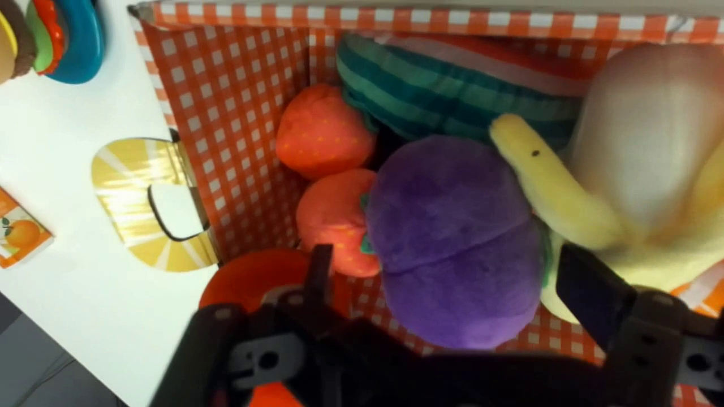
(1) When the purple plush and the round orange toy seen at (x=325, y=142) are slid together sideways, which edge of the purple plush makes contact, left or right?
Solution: left
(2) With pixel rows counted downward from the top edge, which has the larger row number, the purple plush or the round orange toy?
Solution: the purple plush
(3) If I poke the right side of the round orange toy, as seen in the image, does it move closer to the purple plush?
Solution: no
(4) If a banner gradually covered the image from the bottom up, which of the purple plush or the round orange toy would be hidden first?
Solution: the purple plush
